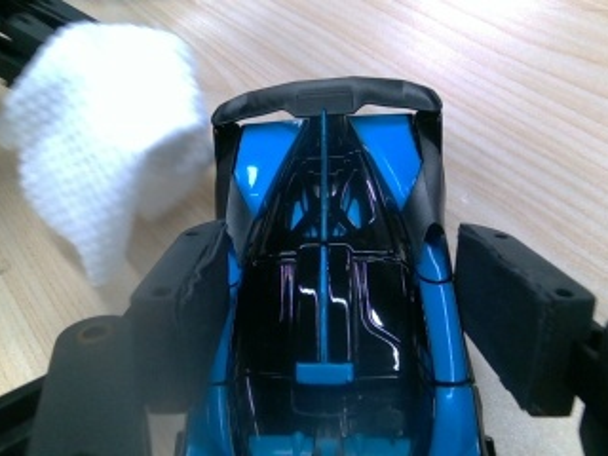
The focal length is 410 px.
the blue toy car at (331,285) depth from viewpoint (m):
0.08
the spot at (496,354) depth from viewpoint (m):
0.08
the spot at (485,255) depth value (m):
0.08
